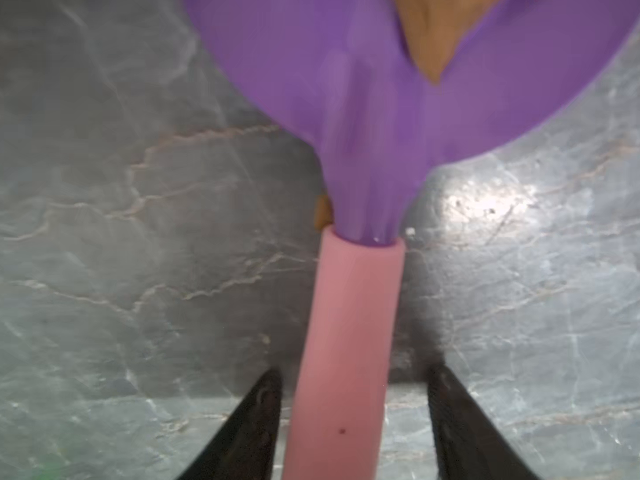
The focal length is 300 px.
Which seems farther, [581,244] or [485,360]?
[485,360]

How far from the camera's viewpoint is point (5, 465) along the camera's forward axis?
13.1 centimetres

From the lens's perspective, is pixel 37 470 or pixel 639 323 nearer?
pixel 639 323

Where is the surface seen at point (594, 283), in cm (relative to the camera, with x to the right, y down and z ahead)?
(7.4, 1.1, 7.2)

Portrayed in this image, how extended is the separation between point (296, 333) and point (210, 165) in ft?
0.160

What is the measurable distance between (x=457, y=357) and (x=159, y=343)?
0.292ft

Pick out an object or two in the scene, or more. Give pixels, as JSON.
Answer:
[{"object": "pink handle", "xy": [354, 313]}]

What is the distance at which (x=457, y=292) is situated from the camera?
77 millimetres

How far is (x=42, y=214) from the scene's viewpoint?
7.8 cm

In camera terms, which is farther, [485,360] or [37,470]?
[37,470]

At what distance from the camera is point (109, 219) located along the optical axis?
0.076 meters

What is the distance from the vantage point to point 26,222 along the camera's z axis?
0.079 metres

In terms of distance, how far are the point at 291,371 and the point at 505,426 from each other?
0.079 meters

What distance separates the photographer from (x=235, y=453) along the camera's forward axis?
7.2 centimetres

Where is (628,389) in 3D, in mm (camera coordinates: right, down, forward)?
(103, 47, 89)

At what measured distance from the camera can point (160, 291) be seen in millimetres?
85

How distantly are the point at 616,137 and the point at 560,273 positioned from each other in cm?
3.3

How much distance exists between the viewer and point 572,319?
0.256 feet
